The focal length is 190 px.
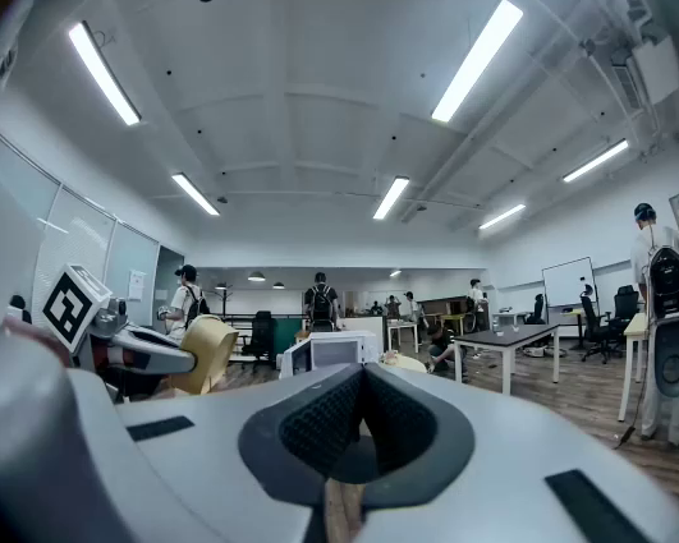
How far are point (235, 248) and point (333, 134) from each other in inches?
132.05

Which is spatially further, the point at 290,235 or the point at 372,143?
the point at 290,235

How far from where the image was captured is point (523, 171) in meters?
2.610

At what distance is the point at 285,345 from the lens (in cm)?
420.8

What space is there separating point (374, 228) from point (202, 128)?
4.243 metres

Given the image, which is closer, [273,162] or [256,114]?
[256,114]

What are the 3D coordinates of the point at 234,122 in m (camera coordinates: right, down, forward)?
(-1.724, -2.336, 2.440)

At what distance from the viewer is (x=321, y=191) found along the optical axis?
4.294 m

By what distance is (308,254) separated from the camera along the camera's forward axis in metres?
4.599

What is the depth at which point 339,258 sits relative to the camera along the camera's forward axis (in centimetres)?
466.4

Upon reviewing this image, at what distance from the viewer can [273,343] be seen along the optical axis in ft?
13.565

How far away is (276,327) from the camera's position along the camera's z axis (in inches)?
167.49

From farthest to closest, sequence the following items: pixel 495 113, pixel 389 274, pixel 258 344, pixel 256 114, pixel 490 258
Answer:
pixel 389 274, pixel 490 258, pixel 258 344, pixel 256 114, pixel 495 113

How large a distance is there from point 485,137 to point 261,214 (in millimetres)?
4952

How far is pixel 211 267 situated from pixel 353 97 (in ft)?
14.887

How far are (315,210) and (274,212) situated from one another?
3.409 ft

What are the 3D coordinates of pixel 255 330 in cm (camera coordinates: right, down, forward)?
(-189.8, 130.7, 412.1)

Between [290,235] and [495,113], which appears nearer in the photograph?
[495,113]

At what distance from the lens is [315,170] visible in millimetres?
3668

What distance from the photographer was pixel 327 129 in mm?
2725

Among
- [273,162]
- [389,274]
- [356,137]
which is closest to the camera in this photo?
[356,137]

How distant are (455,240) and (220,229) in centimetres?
658.3

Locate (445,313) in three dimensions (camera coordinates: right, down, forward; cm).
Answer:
(398.0, 162.9, 655.4)
